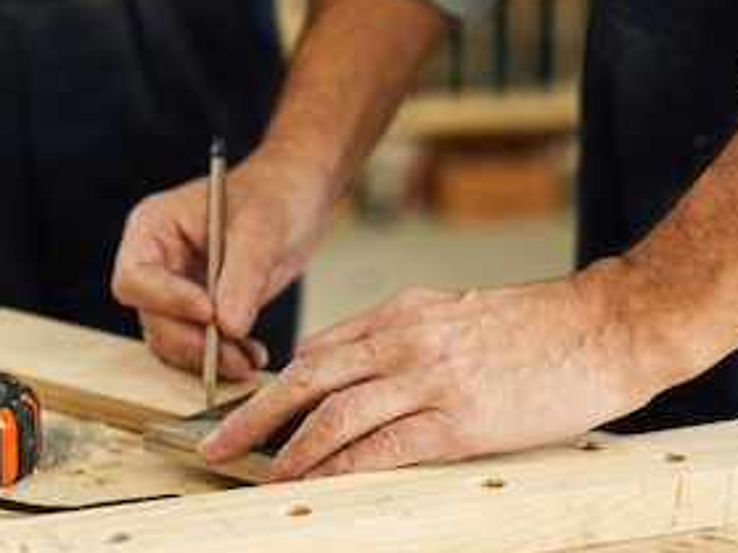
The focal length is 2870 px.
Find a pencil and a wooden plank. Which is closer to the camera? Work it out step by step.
Pencil: at (215, 260), depth ≈ 124.9 cm
Wooden plank: at (223, 549), depth ≈ 104.1 cm
Depths: 104.1 < 124.9
Closer to the camera: wooden plank
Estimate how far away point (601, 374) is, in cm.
113.3
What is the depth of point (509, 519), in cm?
108.4
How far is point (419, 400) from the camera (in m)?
1.122
